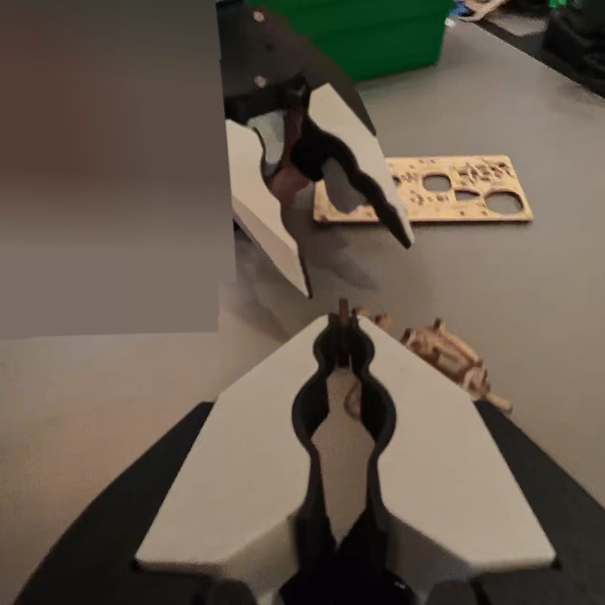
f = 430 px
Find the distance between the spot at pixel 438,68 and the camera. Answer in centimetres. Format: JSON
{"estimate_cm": 52.2}
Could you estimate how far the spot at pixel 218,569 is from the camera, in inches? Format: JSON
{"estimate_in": 2.3}
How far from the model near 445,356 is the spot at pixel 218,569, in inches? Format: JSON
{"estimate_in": 6.2}
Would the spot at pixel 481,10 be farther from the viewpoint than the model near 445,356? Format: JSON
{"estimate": true}
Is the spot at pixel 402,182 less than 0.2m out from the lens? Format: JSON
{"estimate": false}
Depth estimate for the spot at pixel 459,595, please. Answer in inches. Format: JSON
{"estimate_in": 2.0}
